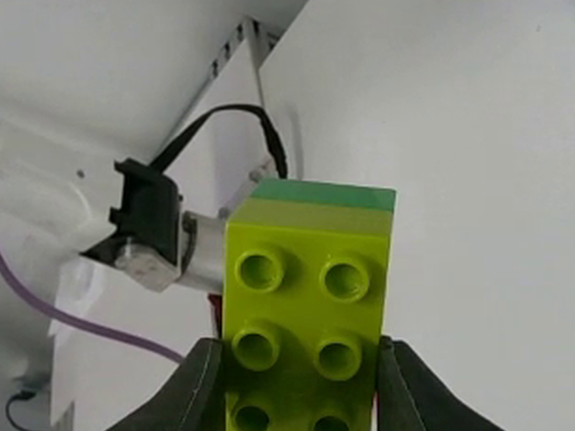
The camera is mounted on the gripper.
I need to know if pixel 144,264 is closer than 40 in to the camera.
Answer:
Yes
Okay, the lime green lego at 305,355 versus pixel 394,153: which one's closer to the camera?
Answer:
The lime green lego at 305,355
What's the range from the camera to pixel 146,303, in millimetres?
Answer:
~890 mm
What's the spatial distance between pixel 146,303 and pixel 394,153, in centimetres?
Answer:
~43.7 cm
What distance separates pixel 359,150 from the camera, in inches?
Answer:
~24.0 in
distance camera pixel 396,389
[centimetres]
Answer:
~11.0 cm
